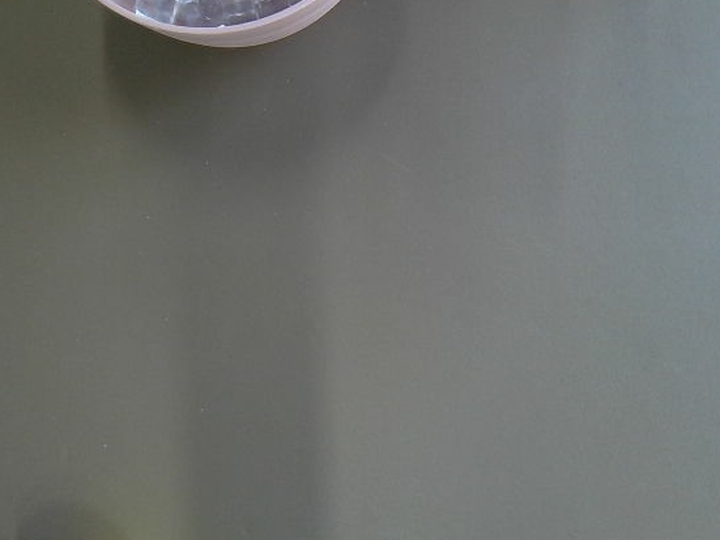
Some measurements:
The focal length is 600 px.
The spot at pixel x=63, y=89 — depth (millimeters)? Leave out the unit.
408
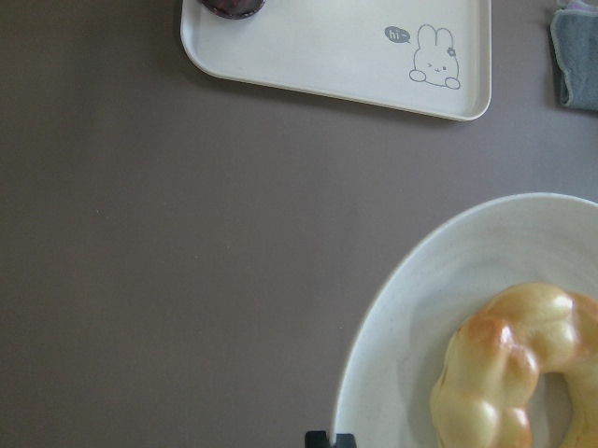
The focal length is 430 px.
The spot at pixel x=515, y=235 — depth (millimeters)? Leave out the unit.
191
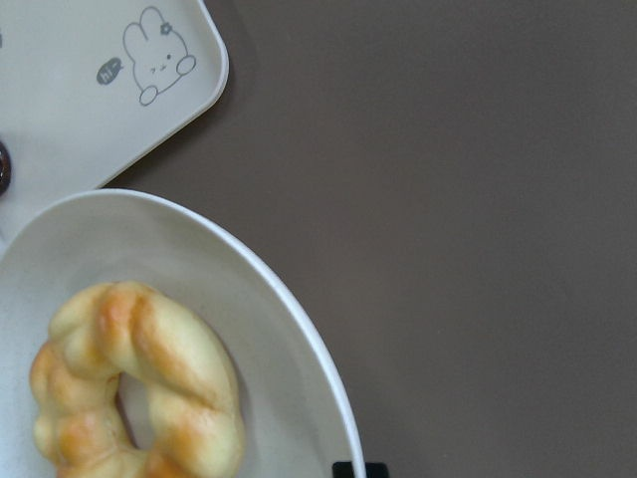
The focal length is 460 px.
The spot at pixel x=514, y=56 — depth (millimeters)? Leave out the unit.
275
